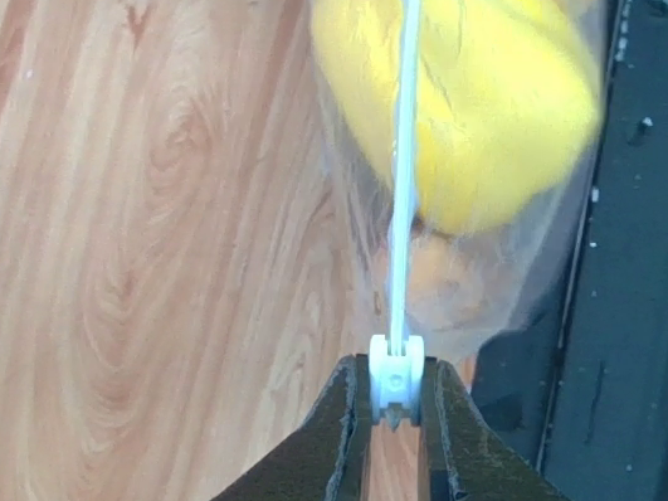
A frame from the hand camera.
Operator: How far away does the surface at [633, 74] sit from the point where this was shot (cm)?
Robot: Roughly 40 cm
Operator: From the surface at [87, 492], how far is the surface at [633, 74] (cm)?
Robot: Roughly 33 cm
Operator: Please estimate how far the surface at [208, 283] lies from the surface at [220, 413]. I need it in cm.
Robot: Roughly 6 cm
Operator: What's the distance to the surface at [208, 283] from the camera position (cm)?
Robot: Roughly 40 cm
